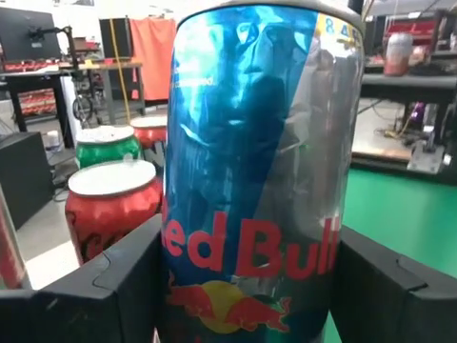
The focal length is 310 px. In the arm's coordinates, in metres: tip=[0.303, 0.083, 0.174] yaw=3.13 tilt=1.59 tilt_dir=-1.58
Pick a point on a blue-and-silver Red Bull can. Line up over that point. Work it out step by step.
Blue-and-silver Red Bull can: pixel (268, 68)
Where the gripper would land: below the image
Error right in the image ≈ 0.001 m
Error up in the image ≈ -0.033 m, after correcting for the viewing angle (in raw pixels, the point is above the landing spot)
Image right, in the arm's axes = (cos(yaw), sin(yaw)) = (cos(3.13), sin(3.13)) = (-1.000, 0.012)
Image up, in the arm's axes = (-sin(yaw), cos(yaw)) = (-0.012, -1.000)
Move = error right × image right + error up × image up = 0.001 × (-1.000, 0.012) + (-0.033) × (-0.012, -1.000) = (-0.001, 0.033) m
Goal = tip + move = (0.303, 0.083) + (-0.001, 0.033) = (0.302, 0.116) m
Length of the move = √((-0.001)² + 0.033²) = 0.033 m
Lined up before the move (within 0.02 m)? 0.033 ≥ 0.02, so no
